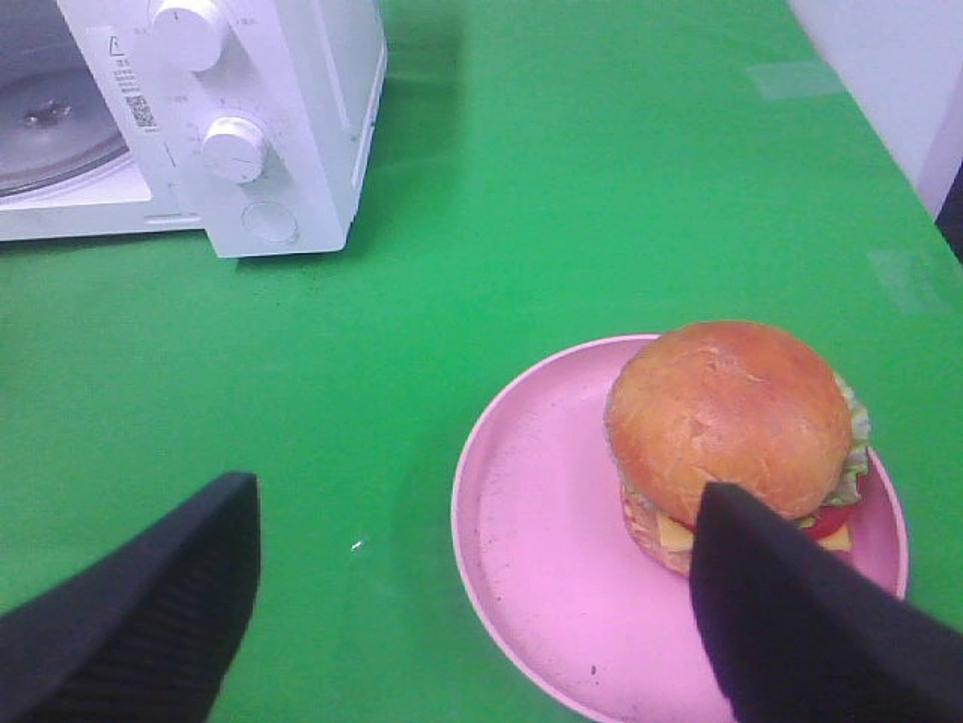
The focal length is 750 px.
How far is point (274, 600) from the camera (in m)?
0.369
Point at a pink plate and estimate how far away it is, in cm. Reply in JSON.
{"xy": [504, 527], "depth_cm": 37.2}
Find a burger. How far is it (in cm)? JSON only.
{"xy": [732, 430], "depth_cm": 29.4}
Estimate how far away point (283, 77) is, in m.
0.436
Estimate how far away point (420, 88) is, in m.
0.693
